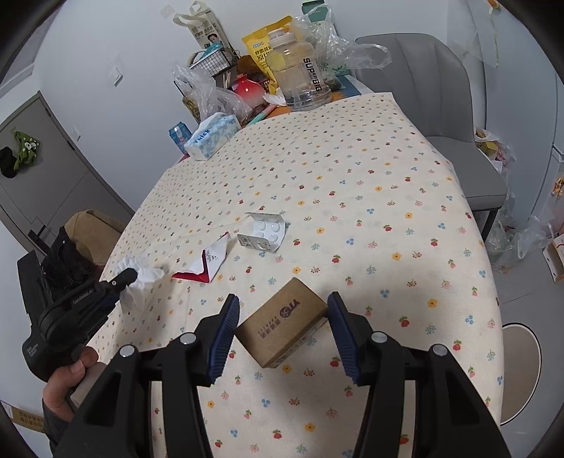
The distance separating the spot at [284, 298] and the small brown cardboard box @ [282, 329] is roughly 0.7 inches.
In the depth comparison of the blue tissue box @ [212, 136] and the small brown cardboard box @ [282, 329], the closer one is the small brown cardboard box.
Ranking the grey chair @ [441, 106] and the spot at [321, 371] by depth, the farther comes out as the grey chair @ [441, 106].
Checking the spot at [467, 264] against the spot at [150, 166], the one with less depth is the spot at [467, 264].
The estimated depth of the spot at [314, 228] from the camera is 8.6 inches.
The camera sees the spot at [407, 154] at a depth of 9.0 inches.
